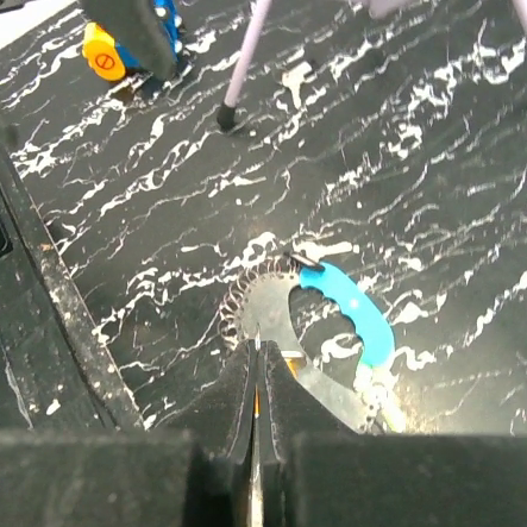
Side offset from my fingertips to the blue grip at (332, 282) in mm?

right: 65

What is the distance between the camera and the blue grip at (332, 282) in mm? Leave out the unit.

435

